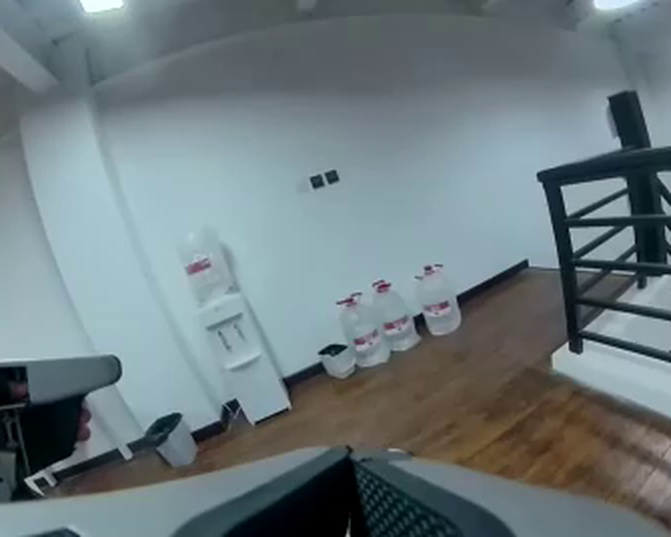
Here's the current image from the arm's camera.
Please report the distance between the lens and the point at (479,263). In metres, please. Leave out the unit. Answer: 2.55
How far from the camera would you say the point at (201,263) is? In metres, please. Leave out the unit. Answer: 1.76
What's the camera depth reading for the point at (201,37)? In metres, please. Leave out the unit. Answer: 1.85
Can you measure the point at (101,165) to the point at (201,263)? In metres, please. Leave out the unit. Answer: 0.94
